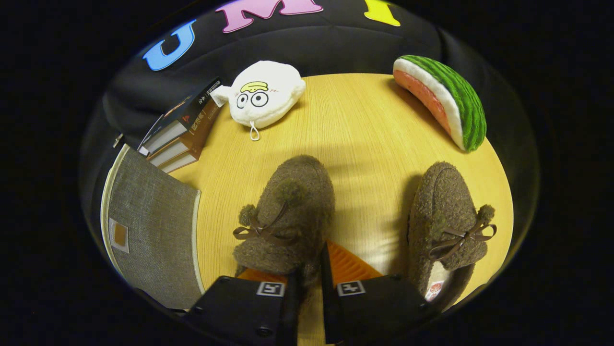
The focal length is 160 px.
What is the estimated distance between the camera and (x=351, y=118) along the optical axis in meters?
0.265

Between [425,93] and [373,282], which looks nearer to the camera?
[373,282]

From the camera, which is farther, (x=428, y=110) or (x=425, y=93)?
(x=428, y=110)

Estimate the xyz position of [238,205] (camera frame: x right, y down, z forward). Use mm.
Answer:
(-109, 45, 215)

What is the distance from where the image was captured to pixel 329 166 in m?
0.219

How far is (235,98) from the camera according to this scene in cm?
23.4

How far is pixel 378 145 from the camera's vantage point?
22.2cm

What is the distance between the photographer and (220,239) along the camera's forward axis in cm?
19.0

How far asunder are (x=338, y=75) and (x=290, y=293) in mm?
578

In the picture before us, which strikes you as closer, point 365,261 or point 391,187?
point 365,261

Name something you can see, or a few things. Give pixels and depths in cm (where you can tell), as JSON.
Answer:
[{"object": "round wooden table", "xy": [365, 124], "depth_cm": 25.1}, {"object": "grey fabric storage box", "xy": [154, 226]}, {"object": "plush watermelon slice", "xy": [446, 105]}]

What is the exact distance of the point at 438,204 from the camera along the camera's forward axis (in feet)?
0.343

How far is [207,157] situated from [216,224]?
0.592ft

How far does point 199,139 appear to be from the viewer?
0.302m

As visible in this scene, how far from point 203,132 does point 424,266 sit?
19.13 inches

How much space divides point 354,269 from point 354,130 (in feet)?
0.768

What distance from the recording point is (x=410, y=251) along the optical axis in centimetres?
11.1

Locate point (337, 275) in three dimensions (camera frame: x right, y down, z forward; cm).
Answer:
(1.6, 6.9, 8.0)
